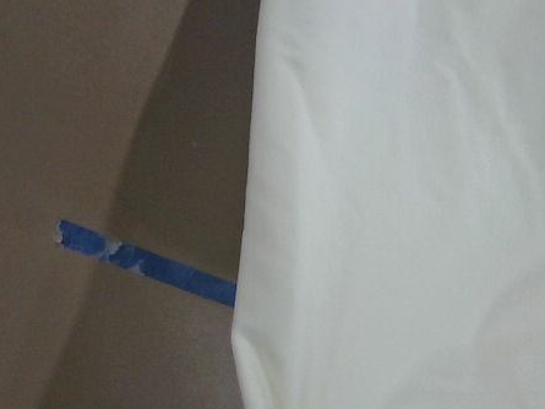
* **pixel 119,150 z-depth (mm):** 224
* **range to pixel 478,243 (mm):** 254
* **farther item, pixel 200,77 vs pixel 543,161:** pixel 543,161
